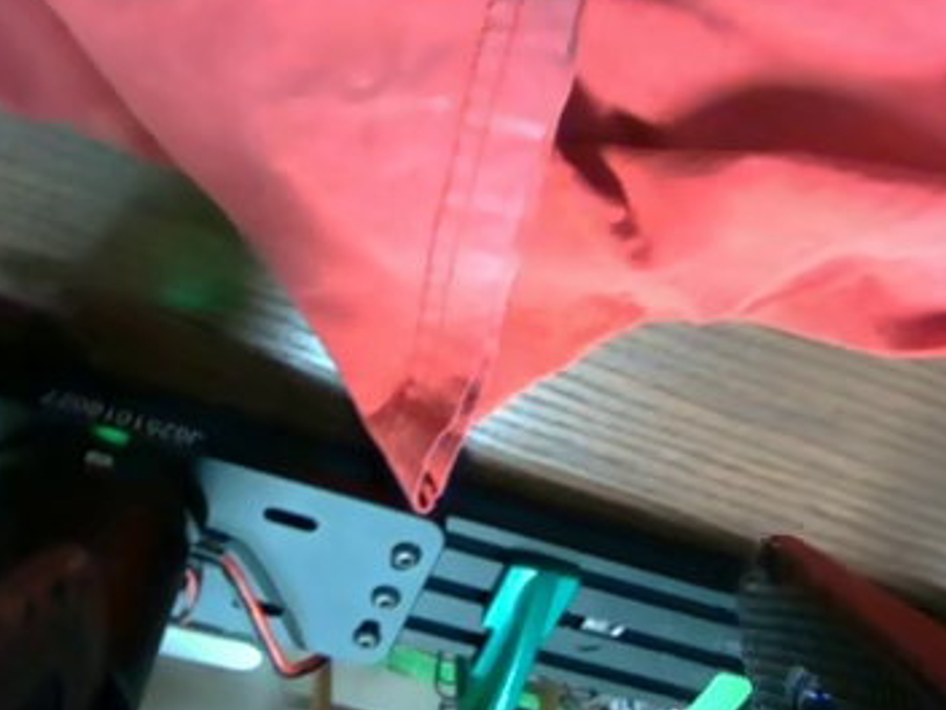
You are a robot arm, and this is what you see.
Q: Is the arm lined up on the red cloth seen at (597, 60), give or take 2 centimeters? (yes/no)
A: no
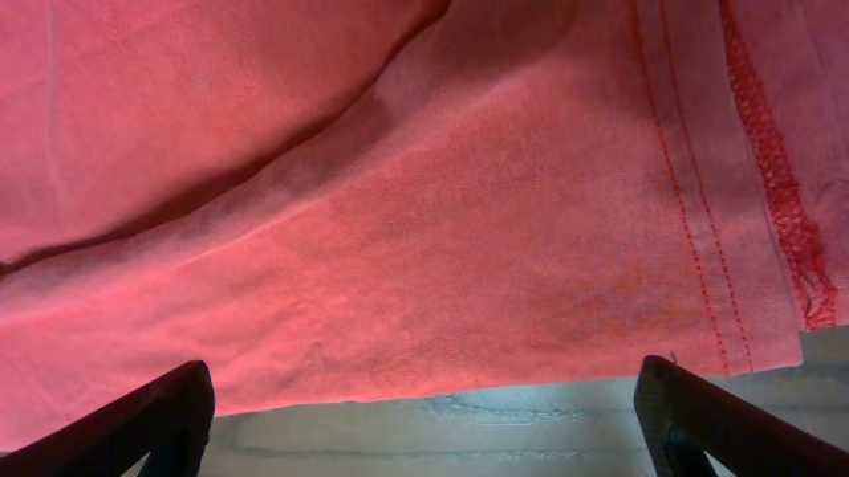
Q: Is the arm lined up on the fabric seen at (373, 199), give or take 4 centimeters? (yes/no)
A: yes
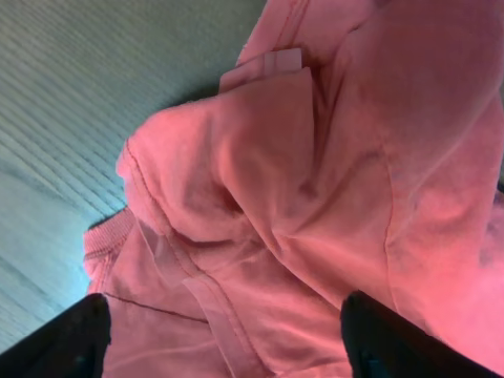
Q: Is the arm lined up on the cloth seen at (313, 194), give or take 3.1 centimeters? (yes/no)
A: no
